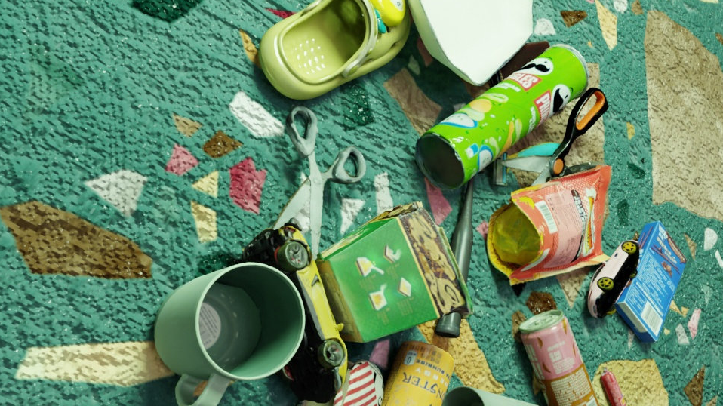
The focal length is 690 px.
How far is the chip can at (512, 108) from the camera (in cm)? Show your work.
Edges: (422, 173), (583, 57)
Actual size across the view ≈ 22.5 cm
Apparent size = √((583 - 422)² + (173 - 57)²) = 198 px
Distance = focal length · actual size / apparent size = 690 · 22.5 / 198 = 78.4 cm
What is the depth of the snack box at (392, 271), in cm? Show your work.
Edges: (326, 296), (453, 254)
Actual size across the view ≈ 12.3 cm
Apparent size = √((453 - 326)² + (296 - 254)²) = 134 px
Distance = focal length · actual size / apparent size = 690 · 12.3 / 134 = 63.3 cm
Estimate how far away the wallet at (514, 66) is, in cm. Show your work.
Edges: (486, 84), (547, 40)
Actual size across the view ≈ 9.4 cm
Apparent size = √((547 - 486)² + (84 - 40)²) = 75 px
Distance = focal length · actual size / apparent size = 690 · 9.4 / 75 = 86.5 cm
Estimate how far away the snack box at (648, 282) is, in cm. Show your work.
Edges: (668, 233), (634, 332)
Actual size across the view ≈ 14.8 cm
Apparent size = √((668 - 634)² + (332 - 233)²) = 105 px
Distance = focal length · actual size / apparent size = 690 · 14.8 / 105 = 97.3 cm
